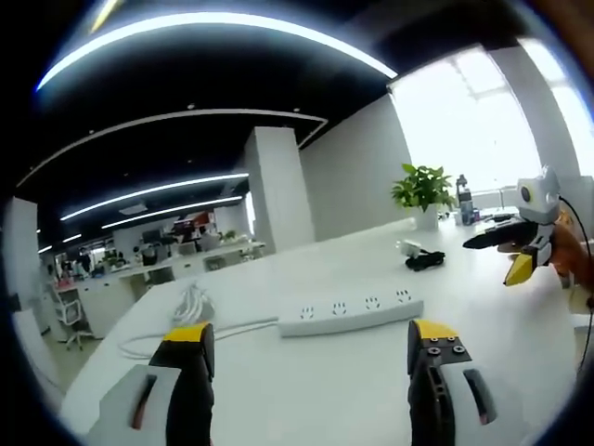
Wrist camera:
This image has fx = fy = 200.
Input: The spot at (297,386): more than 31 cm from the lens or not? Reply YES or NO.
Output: NO
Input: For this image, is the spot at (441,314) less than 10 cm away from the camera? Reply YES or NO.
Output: NO
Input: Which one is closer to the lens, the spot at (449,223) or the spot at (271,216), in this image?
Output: spot at (449,223)
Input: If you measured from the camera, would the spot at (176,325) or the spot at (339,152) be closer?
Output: spot at (176,325)
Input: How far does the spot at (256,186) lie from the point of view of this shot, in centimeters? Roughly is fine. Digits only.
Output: 296
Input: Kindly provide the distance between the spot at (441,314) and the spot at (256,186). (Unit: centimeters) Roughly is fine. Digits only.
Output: 304
